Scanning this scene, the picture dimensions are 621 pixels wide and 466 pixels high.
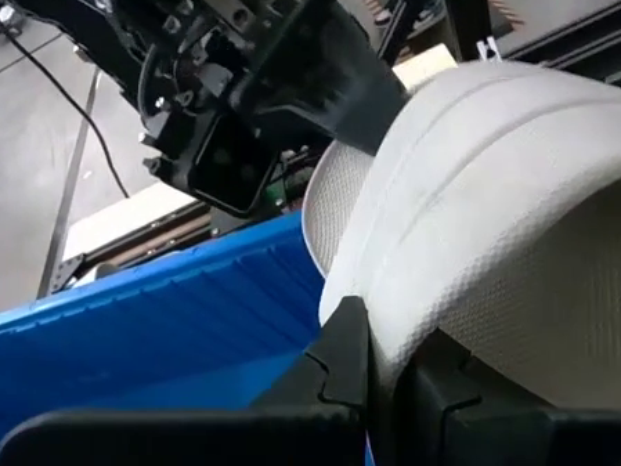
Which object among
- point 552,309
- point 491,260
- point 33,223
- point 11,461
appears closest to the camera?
point 11,461

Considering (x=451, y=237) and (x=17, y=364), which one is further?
(x=17, y=364)

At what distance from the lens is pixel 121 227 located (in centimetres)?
84.4

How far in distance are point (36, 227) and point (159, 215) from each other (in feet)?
7.796

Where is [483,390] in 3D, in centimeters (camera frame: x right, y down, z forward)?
(2.5, 2.2, 6.1)

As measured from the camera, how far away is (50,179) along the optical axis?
9.860ft

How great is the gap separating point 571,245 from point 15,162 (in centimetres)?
397.3

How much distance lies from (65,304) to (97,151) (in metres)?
2.771

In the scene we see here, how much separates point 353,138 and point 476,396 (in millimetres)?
153

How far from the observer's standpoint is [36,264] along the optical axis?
8.301 ft

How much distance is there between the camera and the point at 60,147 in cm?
319.2

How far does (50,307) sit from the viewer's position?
17.37 inches

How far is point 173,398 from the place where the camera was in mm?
561

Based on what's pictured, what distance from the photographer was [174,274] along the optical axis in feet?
1.291

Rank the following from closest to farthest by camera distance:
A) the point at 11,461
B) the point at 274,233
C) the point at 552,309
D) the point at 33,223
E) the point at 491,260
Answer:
the point at 11,461
the point at 491,260
the point at 552,309
the point at 274,233
the point at 33,223

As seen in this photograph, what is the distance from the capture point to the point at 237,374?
21.10 inches

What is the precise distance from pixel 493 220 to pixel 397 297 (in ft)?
0.078

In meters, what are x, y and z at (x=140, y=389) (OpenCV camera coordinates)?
(-0.220, 0.203, 0.590)

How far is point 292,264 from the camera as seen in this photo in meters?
0.378

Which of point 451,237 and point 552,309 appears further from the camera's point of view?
point 552,309

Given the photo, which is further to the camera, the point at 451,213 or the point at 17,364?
the point at 17,364

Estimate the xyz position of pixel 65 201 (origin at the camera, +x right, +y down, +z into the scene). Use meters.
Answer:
(-1.448, -0.188, 2.753)
